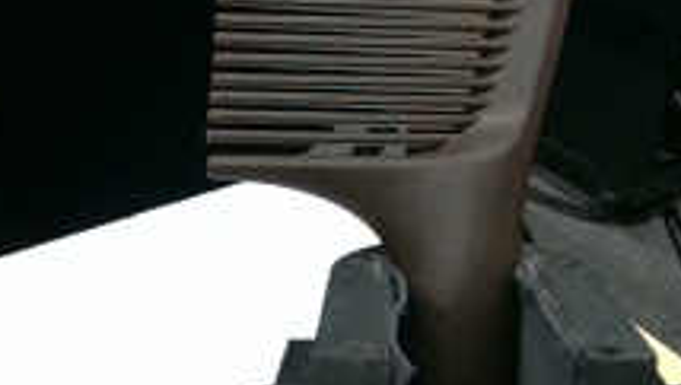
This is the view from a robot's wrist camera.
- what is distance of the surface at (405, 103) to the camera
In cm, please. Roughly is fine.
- In camera coordinates, the surface at (405, 103) has a depth of 10cm.
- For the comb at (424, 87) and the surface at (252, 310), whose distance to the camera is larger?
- Seen from the camera, of the comb at (424, 87) and the surface at (252, 310) the further one is the surface at (252, 310).
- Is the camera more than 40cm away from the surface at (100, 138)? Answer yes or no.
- Yes.
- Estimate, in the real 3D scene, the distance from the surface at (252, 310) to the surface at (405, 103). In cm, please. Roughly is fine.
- Measured in 3D, the distance from the surface at (252, 310) to the surface at (405, 103) is 30cm.
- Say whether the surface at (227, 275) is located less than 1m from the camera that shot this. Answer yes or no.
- Yes.
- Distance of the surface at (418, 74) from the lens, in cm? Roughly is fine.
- From the lens, the surface at (418, 74) is about 10cm away.
